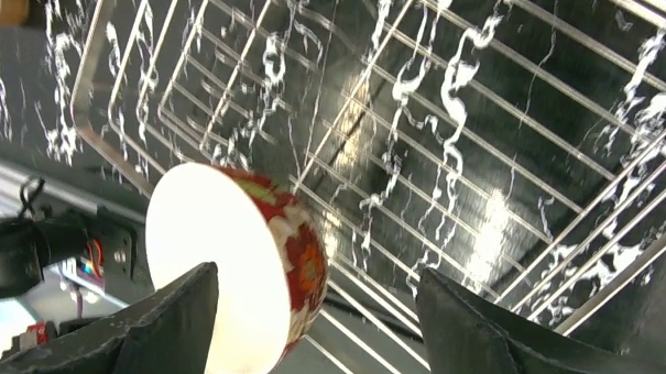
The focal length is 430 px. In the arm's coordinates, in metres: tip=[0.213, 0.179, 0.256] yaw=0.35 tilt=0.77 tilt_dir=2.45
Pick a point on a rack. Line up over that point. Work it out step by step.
Rack: pixel (251, 34)
Where the gripper would land: (442, 179)
Gap right in the picture ≈ -0.182 m
Gap up in the picture ≈ 0.129 m
Picture right, in the arm's axes = (cos(yaw), sin(yaw)) = (cos(0.35), sin(0.35)) = (0.939, 0.343)
Picture up, in the arm's axes = (-sin(yaw), cos(yaw)) = (-0.343, 0.939)
Move = gap right · picture right + gap up · picture up = -0.182 · (0.939, 0.343) + 0.129 · (-0.343, 0.939) = (-0.215, 0.059) m
New position = tip + move = (0.213, 0.179) + (-0.215, 0.059) = (-0.002, 0.238) m
Distance to move = √((-0.215)² + 0.059²) = 0.223 m
Already lined up (within 0.02 m)? 0.223 ≥ 0.02, so no
